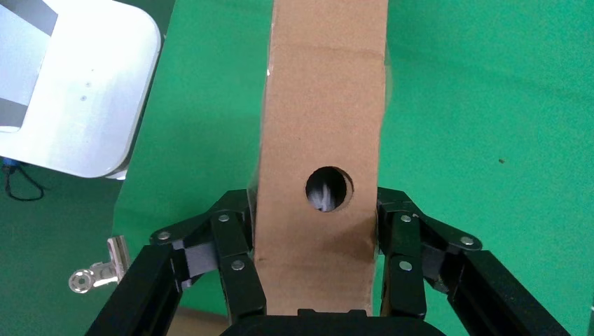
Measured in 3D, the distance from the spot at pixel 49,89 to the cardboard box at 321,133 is 928 millimetres.
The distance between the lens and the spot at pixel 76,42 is 777 millimetres.
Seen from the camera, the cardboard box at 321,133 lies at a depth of 130 millimetres.
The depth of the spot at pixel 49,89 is 769 millimetres.
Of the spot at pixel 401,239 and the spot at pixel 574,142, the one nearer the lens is the spot at pixel 401,239.
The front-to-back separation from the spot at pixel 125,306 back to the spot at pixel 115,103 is 688 millimetres.
